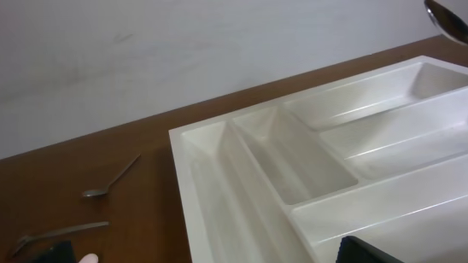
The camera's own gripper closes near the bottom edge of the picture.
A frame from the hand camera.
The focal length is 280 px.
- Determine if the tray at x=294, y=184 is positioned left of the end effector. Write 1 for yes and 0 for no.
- 0
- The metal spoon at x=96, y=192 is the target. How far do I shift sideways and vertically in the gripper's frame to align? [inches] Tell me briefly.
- Shift 6.7 in to the left and 6.5 in down.
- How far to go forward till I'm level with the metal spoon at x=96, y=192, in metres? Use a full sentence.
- To be level with the metal spoon at x=96, y=192, the gripper must still advance 0.282 m.
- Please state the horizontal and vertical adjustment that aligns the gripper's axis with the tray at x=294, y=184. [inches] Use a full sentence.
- Move the gripper 4.2 in to the right and 4.6 in down.
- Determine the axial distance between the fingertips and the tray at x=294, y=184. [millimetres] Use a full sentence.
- Depth-wise, along the approach, the tray at x=294, y=184 lies in front of the fingers by 227 mm.
